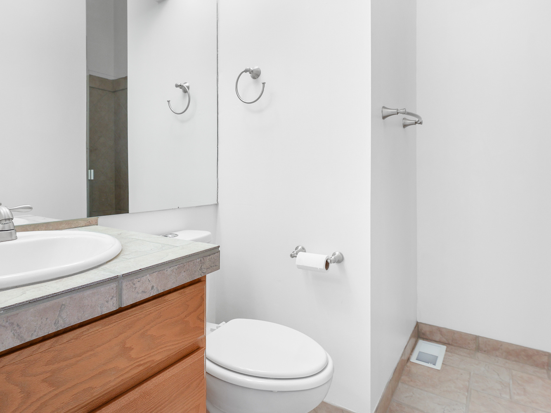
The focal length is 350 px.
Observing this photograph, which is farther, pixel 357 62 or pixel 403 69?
pixel 403 69

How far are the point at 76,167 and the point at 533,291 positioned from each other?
7.60 ft

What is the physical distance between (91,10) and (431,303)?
2.37 meters

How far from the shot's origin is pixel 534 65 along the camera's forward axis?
201cm

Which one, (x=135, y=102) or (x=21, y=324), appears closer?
(x=21, y=324)

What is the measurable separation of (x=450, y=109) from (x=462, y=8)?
1.89 ft

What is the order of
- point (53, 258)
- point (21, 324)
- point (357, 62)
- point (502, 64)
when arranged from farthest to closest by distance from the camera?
point (502, 64) → point (357, 62) → point (53, 258) → point (21, 324)

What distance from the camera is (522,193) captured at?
2.09m

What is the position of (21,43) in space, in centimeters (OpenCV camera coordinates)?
(-80, -51, 98)

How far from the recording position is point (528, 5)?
1.99 meters

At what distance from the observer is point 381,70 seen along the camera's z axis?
1483 mm

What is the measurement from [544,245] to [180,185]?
1.90 metres

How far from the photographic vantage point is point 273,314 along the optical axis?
169 centimetres

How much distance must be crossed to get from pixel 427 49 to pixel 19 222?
2.29 metres

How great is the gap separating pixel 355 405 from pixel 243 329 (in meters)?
0.56

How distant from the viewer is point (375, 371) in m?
1.50

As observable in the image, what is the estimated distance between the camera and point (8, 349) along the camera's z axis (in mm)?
470

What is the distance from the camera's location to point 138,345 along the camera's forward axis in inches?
25.9

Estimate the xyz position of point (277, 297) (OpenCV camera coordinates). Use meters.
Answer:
(0.00, 0.41, 1.67)

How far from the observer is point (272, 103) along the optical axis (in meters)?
1.61

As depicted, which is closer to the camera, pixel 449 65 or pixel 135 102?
pixel 135 102

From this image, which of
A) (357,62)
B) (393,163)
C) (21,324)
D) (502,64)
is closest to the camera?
(21,324)

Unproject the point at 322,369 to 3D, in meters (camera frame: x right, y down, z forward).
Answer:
(0.13, 0.50, 1.16)
